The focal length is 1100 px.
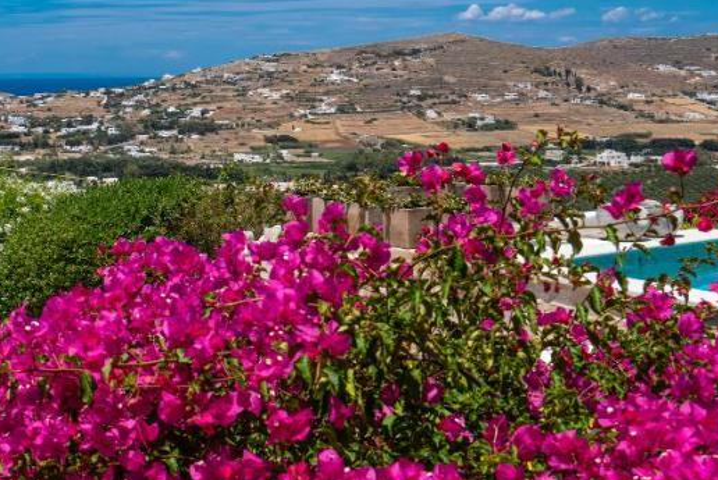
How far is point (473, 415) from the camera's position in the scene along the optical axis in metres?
2.78

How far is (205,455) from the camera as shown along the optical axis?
242 cm

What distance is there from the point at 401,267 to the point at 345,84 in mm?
45740

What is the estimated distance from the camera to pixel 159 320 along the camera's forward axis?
2416 millimetres

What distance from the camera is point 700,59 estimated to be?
155 feet

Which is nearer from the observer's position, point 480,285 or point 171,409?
point 171,409

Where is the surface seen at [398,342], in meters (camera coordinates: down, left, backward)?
(0.23, -0.08, -2.59)

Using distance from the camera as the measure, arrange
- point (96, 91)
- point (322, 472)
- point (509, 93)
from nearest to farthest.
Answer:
1. point (322, 472)
2. point (509, 93)
3. point (96, 91)

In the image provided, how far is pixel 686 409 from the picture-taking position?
7.90 feet

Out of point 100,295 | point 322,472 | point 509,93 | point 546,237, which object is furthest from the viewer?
point 509,93

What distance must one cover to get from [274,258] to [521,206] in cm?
80

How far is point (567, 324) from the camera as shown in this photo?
3.05 m

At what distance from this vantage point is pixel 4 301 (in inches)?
359

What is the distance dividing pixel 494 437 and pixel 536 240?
0.73 meters

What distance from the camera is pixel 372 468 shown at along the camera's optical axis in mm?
2182

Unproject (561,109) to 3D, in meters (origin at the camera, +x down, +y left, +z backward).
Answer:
(-4.45, -6.63, -38.56)

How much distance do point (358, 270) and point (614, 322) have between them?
0.90m

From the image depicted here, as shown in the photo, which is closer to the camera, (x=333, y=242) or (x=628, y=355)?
(x=333, y=242)

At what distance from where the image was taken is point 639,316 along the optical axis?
336 centimetres

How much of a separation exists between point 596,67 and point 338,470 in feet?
155

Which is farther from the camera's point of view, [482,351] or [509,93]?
[509,93]

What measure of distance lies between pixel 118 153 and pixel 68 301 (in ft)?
82.1

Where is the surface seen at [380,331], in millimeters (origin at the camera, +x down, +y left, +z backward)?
(200, -40, -2520)
